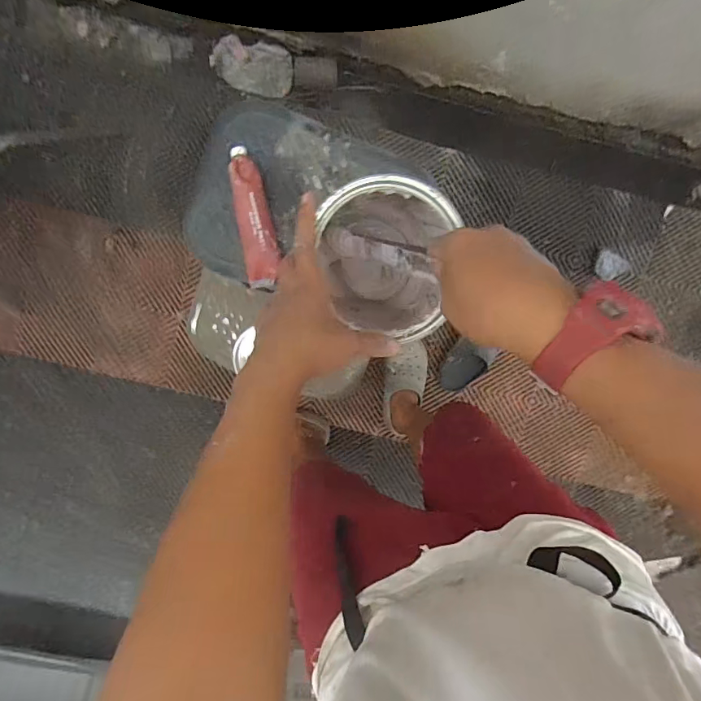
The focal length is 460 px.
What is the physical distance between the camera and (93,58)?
1180 mm

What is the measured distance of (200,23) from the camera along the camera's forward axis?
125.9 cm

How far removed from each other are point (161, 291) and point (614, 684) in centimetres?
120.2

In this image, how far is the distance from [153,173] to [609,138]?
1.254m

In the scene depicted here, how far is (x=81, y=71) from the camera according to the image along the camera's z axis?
1153 mm

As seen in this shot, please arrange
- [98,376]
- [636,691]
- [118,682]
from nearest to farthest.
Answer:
[118,682]
[636,691]
[98,376]

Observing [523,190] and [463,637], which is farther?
[523,190]

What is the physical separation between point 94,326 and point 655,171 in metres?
1.736

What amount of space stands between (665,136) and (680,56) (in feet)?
0.741

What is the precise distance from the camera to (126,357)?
49.26 inches

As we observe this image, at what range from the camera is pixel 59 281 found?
119.5 cm

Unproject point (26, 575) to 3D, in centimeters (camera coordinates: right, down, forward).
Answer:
(-97.2, 67.4, 138.1)

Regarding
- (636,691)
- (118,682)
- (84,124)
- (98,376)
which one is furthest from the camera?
(98,376)

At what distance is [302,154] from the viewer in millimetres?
621

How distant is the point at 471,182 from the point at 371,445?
0.769 meters

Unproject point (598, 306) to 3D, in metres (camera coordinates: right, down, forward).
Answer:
(0.144, -0.026, 0.268)

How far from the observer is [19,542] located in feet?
4.284

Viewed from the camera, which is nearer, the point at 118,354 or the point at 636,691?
the point at 636,691

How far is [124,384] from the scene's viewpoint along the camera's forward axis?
1.317 meters

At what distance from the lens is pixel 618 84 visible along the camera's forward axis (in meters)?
1.174

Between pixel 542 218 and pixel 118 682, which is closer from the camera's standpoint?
pixel 118 682

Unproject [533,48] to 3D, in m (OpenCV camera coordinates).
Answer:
(0.443, -0.734, 1.119)

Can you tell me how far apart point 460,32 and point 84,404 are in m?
1.376
